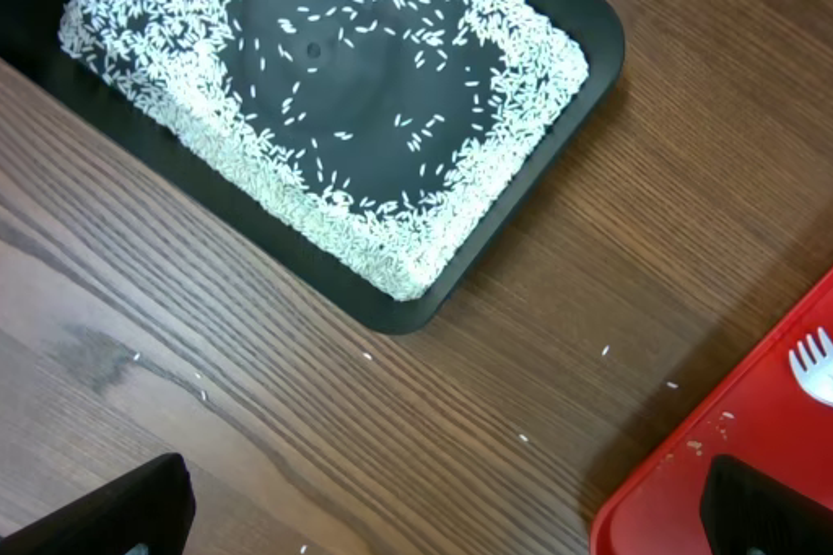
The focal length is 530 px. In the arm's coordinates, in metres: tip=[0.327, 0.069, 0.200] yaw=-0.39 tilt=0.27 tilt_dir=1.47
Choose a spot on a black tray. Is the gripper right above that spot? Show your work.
Black tray: pixel (18, 23)
Going straight down, the gripper lands at: (479, 282)
Gap right in the image: about -0.238 m
Gap up in the image: about 0.135 m
Image right, in the arm's axes = (cos(yaw), sin(yaw)) = (cos(-0.39), sin(-0.39)) = (0.925, -0.380)
Image up, in the arm's axes = (-sin(yaw), cos(yaw)) = (0.380, 0.925)
Move = gap right * image right + gap up * image up = -0.238 * (0.925, -0.380) + 0.135 * (0.380, 0.925) = (-0.169, 0.215) m
Target = tip + move = (0.327, 0.069) + (-0.169, 0.215) = (0.158, 0.284) m
Distance to move = sqrt((-0.169)^2 + 0.215^2) = 0.273 m
Lined up (within 0.02 m)? 0.273 >= 0.02, so no
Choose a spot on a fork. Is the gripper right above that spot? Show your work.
Fork: pixel (825, 373)
Going straight down, the gripper lands at: (479, 282)
Gap right in the image: about 0.193 m
Gap up in the image: about -0.046 m
Image right, in the arm's axes = (cos(yaw), sin(yaw)) = (cos(-0.39), sin(-0.39)) = (0.925, -0.380)
Image up, in the arm's axes = (-sin(yaw), cos(yaw)) = (0.380, 0.925)
Move = gap right * image right + gap up * image up = 0.193 * (0.925, -0.380) + (-0.046) * (0.380, 0.925) = (0.161, -0.116) m
Target = tip + move = (0.327, 0.069) + (0.161, -0.116) = (0.488, -0.047) m
Distance to move = sqrt(0.161^2 + (-0.116)^2) = 0.198 m
Lined up (within 0.02 m)? 0.198 >= 0.02, so no
